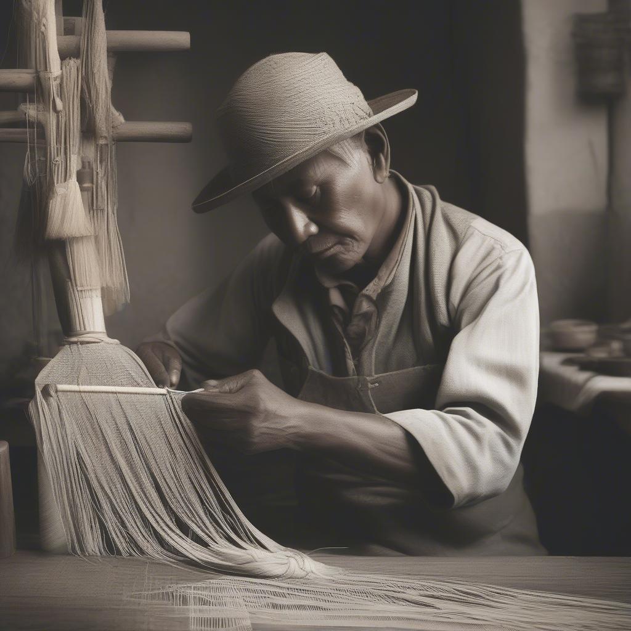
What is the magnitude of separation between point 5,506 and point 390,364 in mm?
655

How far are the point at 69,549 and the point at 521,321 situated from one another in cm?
79

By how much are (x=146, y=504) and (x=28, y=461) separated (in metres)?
0.48

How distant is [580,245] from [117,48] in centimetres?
91

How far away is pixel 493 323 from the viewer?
1121 mm

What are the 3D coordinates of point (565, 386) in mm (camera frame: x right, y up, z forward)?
(482, -136, 1399)

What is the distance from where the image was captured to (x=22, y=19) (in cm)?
118

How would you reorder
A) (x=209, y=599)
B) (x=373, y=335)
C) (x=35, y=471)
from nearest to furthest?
(x=209, y=599) → (x=373, y=335) → (x=35, y=471)

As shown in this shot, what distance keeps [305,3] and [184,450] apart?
853 millimetres

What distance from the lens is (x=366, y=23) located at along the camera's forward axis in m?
1.38

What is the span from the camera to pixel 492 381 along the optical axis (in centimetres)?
110

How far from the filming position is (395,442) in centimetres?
110

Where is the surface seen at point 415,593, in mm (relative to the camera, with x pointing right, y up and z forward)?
(142, -397, 1040)

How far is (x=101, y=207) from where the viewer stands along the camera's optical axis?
1.16 m

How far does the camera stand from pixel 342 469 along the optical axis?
1.30 meters

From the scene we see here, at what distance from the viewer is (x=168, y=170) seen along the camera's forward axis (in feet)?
4.81

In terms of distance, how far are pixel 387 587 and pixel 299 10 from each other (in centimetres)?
103

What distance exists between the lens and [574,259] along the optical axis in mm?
1400

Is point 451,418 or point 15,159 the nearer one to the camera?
point 451,418

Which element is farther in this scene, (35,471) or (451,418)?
(35,471)

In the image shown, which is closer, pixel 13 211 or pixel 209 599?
pixel 209 599

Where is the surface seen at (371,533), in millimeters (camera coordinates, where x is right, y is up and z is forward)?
(99, -386, 1289)

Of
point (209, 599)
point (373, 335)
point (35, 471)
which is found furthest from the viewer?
point (35, 471)
